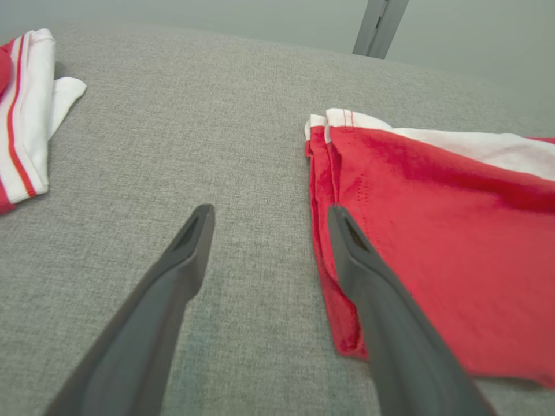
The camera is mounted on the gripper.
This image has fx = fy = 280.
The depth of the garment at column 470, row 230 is 15.9 cm.
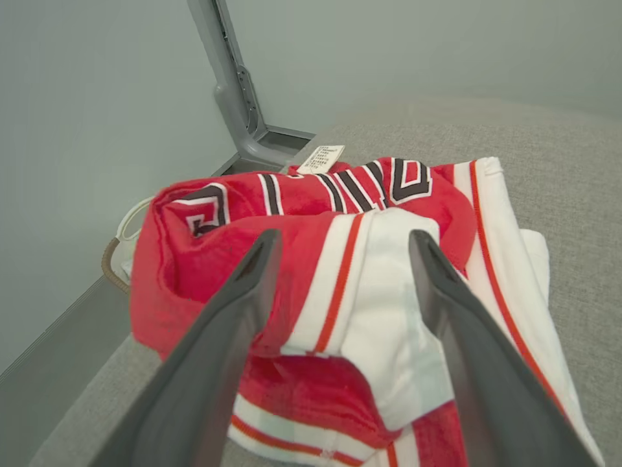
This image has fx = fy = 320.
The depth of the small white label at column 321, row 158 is 21.2 cm.
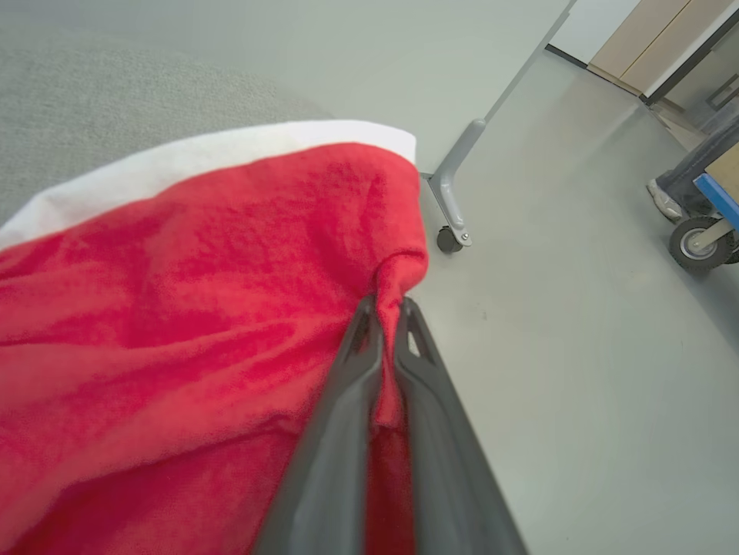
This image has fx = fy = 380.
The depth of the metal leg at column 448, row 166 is 84.9 cm.
